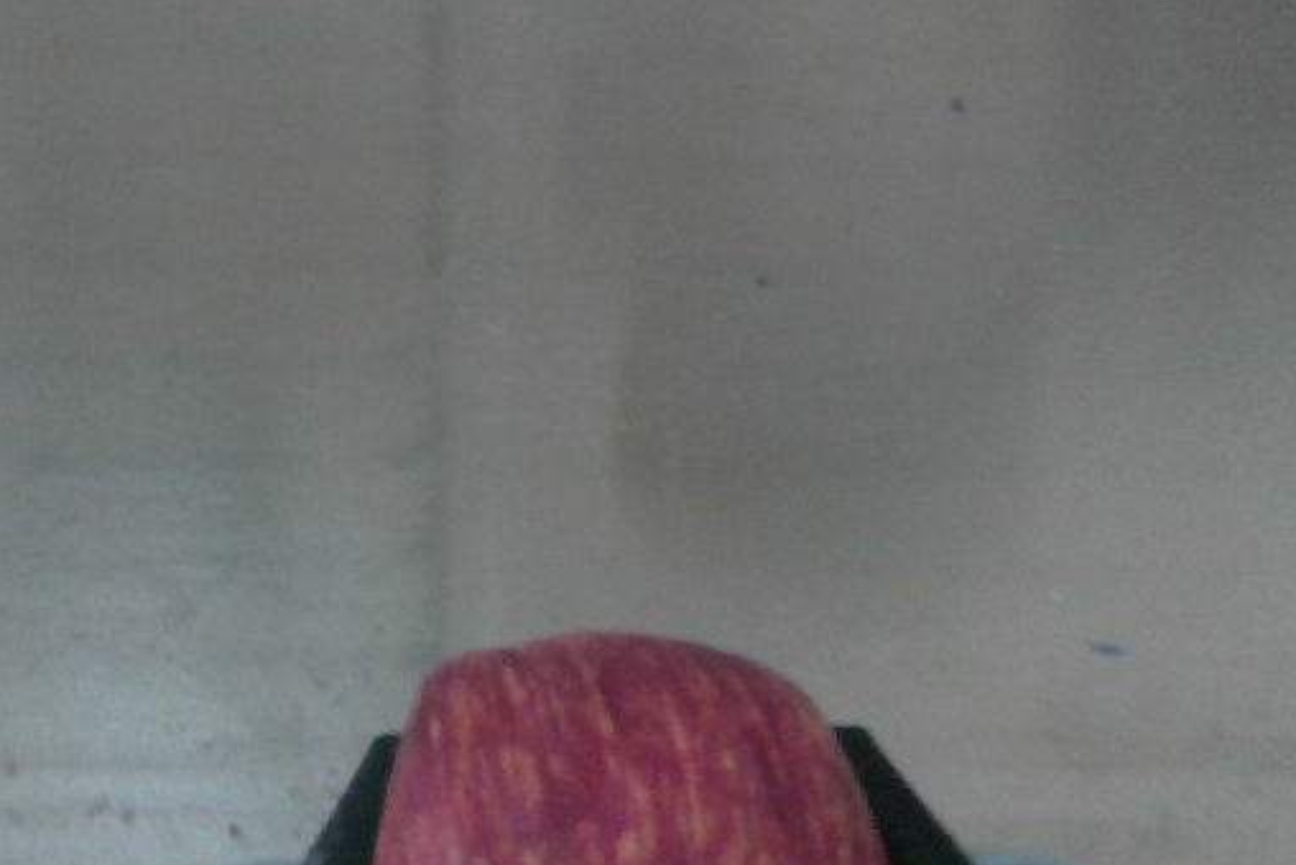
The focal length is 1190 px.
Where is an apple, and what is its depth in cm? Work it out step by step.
Position in the image: (621, 805)
Edge pixels: (386, 805), (866, 805)
Size in the image = 866 − 386 = 480 px
Real size ≈ 5.3 cm
Depth = focal length × real size / size in the image = 1190 × 5.3 / 480 = 13.1 cm
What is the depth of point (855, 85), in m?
0.223
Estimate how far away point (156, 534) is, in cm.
23.6
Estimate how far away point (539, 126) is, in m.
0.225
